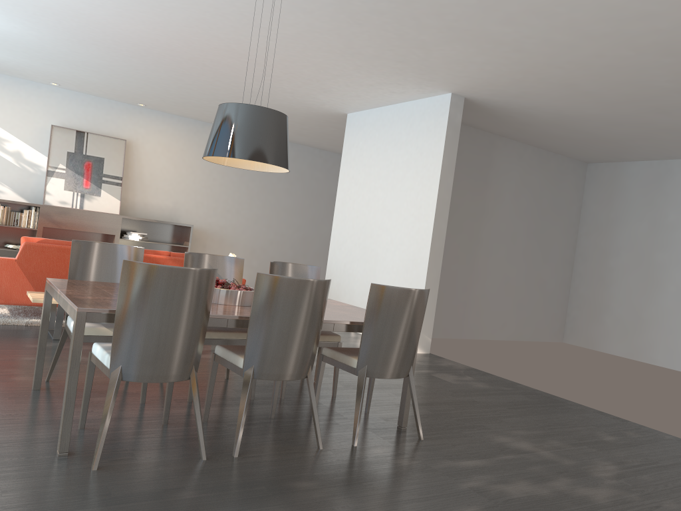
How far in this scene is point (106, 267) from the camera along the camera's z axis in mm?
4111

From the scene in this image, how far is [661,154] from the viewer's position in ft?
28.8

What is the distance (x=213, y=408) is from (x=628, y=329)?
7697 millimetres

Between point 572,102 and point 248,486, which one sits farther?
point 572,102

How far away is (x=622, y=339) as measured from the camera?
941cm

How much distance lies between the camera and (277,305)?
3.16 meters

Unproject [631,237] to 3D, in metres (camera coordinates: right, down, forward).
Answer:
(4.67, -0.21, 9.46)

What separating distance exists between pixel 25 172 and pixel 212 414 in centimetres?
778

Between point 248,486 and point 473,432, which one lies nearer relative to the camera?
point 248,486

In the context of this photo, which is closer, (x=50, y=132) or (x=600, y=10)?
(x=600, y=10)

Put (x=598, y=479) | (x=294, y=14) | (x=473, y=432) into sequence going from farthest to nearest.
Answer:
1. (x=294, y=14)
2. (x=473, y=432)
3. (x=598, y=479)

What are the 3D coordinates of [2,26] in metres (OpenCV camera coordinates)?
(-3.91, -2.59, 6.83)

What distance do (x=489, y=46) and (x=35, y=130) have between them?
7.76m

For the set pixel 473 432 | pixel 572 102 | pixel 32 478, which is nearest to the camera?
pixel 32 478

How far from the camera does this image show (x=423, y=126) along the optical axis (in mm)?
7418

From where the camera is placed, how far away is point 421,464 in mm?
3337

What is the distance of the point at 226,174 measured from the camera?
1162 centimetres

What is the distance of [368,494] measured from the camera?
284 cm

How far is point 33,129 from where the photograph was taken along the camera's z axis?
31.9ft

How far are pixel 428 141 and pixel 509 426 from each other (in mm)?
3940

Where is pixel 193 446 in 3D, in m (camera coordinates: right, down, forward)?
(-0.78, 1.05, 3.14)

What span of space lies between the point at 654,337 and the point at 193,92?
7.92 meters

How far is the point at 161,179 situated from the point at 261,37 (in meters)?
5.63
